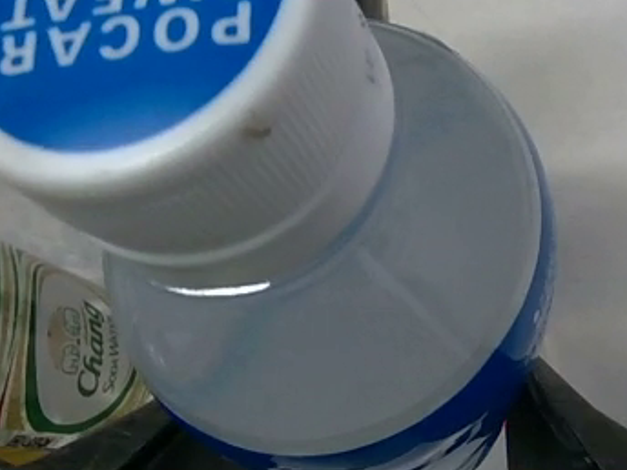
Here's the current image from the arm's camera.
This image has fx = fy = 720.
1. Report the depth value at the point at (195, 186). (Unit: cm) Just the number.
6.4
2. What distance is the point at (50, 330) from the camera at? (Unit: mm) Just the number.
204
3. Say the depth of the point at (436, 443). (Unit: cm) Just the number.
10.0
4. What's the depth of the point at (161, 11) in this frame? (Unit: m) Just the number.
0.065
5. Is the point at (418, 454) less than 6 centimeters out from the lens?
No.
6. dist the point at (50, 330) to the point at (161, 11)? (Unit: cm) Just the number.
15.6
